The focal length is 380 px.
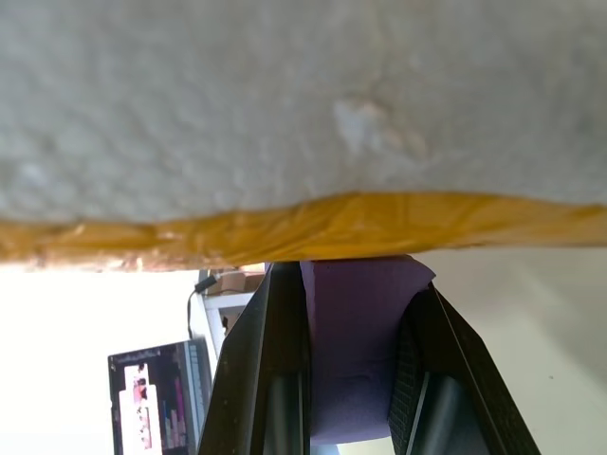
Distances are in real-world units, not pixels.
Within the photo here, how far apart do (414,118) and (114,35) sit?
0.040 m

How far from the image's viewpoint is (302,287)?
0.228 feet

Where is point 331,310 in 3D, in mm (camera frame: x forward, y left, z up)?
(66, -5, -14)

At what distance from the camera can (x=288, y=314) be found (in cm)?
6.6

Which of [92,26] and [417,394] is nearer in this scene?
[92,26]

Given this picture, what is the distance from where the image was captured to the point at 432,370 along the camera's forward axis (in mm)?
62

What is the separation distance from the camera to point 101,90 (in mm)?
48

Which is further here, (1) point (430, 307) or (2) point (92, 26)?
(1) point (430, 307)

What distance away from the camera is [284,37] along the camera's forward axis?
46 millimetres

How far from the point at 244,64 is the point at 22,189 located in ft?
0.122

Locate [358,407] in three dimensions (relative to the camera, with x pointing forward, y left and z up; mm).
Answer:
(75, -11, -36)

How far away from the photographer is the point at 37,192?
54mm

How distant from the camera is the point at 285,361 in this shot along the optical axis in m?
0.061

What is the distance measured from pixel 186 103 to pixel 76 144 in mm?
17

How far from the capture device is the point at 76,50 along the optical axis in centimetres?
4.6

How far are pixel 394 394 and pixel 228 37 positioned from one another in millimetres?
70

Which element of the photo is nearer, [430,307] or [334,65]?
[334,65]

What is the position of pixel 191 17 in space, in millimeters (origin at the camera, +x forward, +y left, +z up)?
(46, 14, 26)

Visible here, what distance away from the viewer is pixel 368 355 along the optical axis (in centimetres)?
7.1
